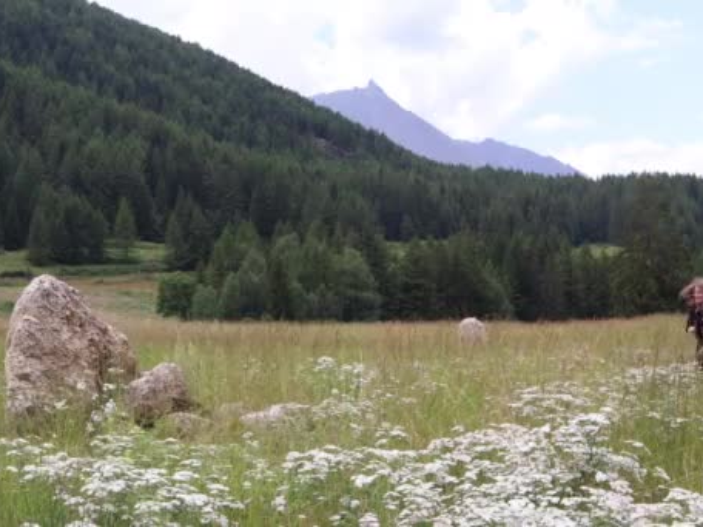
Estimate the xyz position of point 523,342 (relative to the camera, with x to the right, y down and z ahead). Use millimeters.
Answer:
(2886, 1337, 13130)

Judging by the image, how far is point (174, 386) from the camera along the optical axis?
310 inches

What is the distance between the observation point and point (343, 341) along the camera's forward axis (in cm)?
1299

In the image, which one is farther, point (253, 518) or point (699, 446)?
point (699, 446)

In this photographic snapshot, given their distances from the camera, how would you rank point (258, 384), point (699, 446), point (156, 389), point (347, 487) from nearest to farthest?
point (347, 487) → point (699, 446) → point (156, 389) → point (258, 384)

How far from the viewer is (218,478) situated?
4722 mm

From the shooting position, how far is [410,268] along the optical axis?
262 feet

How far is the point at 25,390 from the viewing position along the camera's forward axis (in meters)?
7.13

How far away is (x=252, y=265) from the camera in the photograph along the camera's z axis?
70194 millimetres

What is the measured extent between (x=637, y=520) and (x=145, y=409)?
5.20 meters

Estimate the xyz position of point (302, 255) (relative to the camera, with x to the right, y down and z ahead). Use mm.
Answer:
(-4667, -807, 73734)

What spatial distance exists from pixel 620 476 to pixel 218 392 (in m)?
5.09

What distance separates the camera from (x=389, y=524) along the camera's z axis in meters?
4.05

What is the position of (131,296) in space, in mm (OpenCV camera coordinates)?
(-20978, 3172, 72663)

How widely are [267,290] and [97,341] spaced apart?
5602cm

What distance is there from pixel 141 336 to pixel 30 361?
6.58 meters

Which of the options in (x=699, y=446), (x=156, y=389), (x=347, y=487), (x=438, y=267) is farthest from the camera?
(x=438, y=267)

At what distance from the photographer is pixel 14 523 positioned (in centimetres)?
405

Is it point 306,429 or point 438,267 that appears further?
point 438,267

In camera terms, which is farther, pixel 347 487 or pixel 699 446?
pixel 699 446

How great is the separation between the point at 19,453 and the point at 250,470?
1433mm

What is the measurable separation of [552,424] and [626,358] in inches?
183

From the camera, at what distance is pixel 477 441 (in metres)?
5.33
